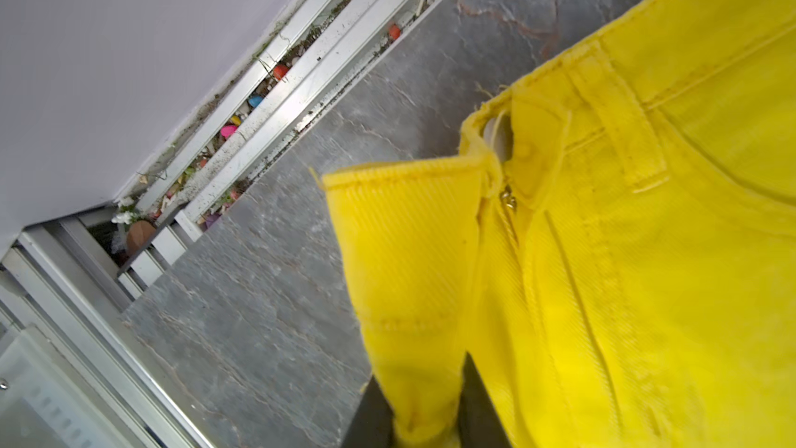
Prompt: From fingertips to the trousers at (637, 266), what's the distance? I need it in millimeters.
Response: 92 millimeters

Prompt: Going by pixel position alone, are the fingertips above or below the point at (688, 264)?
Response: below

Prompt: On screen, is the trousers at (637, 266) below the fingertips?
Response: no

